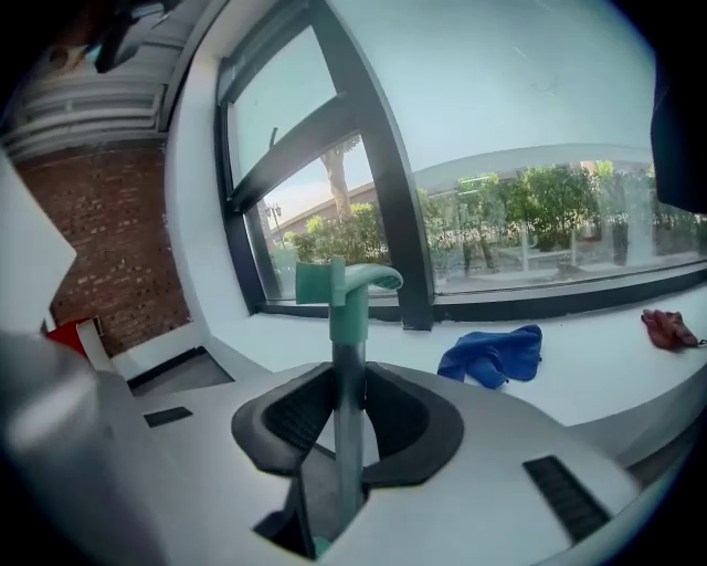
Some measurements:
The range from the camera to the pole at (348, 375) is 9.1 centimeters.
The pole at (348, 375) lies at a distance from point (376, 213) of about 49.3 centimeters.
Depth-wise, of point (492, 192) and point (212, 218), the nearer is point (492, 192).
Depth comparison of point (439, 161) and point (281, 140): the farther is point (281, 140).
The z-distance from the camera to point (389, 358) is 32.9 centimeters.
The camera is separated from point (376, 213) by 50.1 centimeters.
Point (304, 239) appears at a camera distance of 69.8 centimeters.
